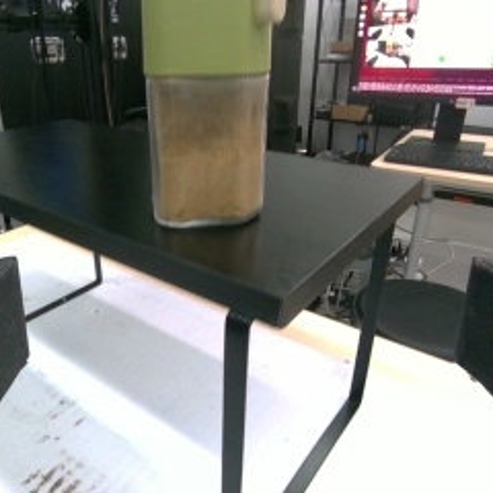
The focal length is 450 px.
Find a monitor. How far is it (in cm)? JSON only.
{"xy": [485, 46], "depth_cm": 118.8}
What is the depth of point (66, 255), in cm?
68.8
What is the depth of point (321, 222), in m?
0.23
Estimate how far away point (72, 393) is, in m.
0.42
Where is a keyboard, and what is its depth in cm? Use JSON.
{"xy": [485, 163], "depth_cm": 117.4}
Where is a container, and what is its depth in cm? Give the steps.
Location: (210, 114)
Opposite edges: (148, 114), (266, 114)
Span in the image = 266 - 148 = 118 px
True span: about 5.6 cm
Distance from the camera = focal length * true span / span in the image = 450 * 5.6 / 118 = 21.4 cm
